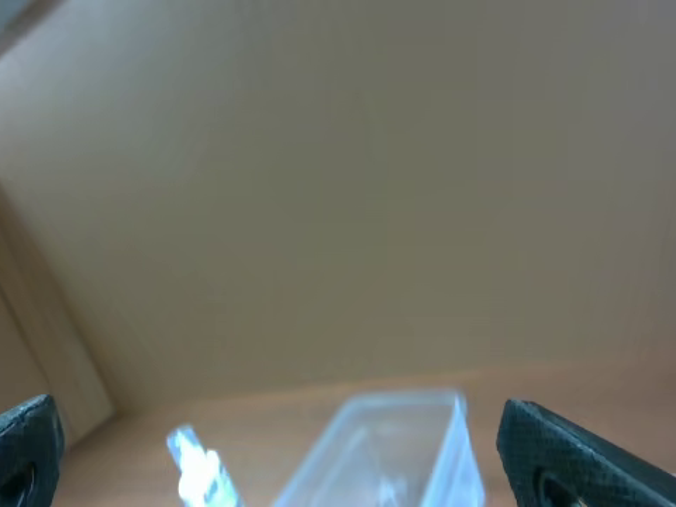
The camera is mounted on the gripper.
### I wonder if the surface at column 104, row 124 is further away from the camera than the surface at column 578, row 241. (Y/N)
Y.

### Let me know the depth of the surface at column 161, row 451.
76.3 centimeters.

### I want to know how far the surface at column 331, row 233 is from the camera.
66.1 centimeters.

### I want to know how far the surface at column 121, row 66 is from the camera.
68.6 centimeters.

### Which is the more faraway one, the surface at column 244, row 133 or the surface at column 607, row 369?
The surface at column 244, row 133.

